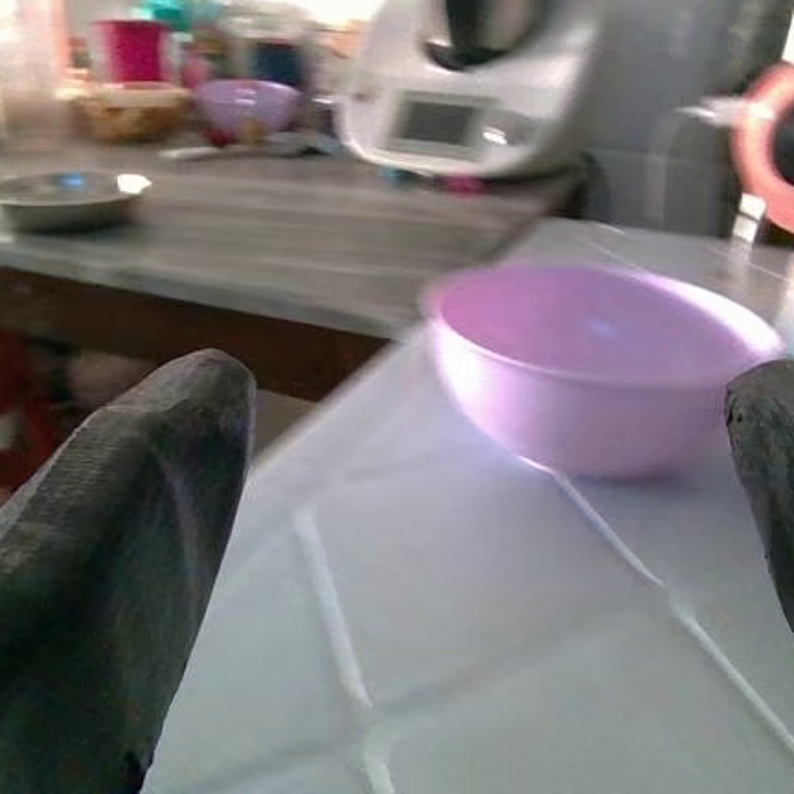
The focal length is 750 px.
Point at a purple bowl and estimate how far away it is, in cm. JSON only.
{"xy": [226, 103], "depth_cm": 101.7}
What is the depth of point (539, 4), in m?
0.862
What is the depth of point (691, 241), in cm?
70.8
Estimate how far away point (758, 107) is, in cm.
64.8
